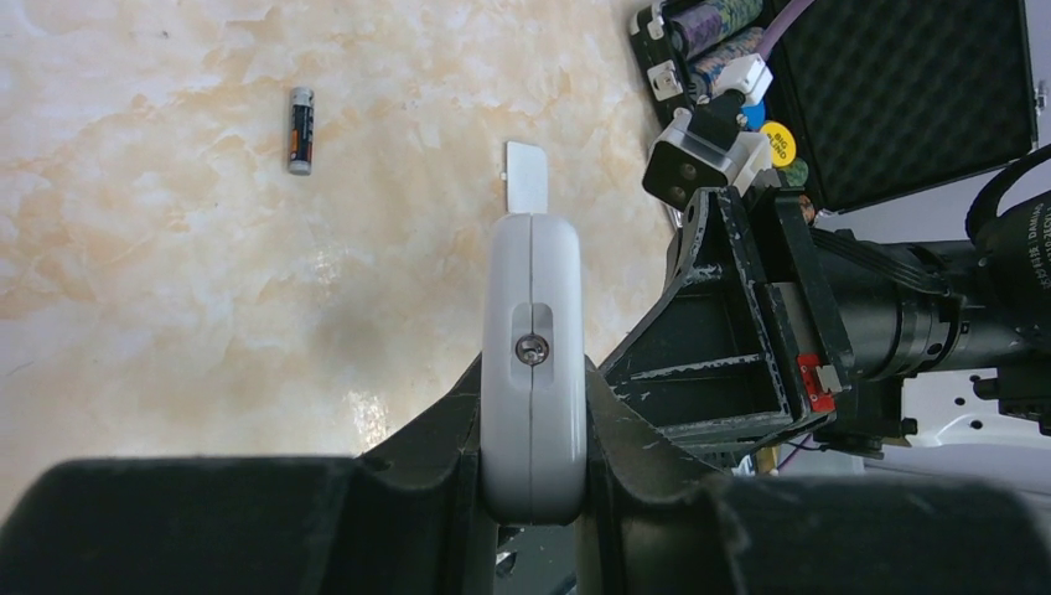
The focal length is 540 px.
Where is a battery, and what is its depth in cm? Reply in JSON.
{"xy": [300, 145], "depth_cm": 26.1}
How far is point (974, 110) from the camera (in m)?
0.551
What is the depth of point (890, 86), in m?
0.571
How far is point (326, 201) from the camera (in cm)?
27.7
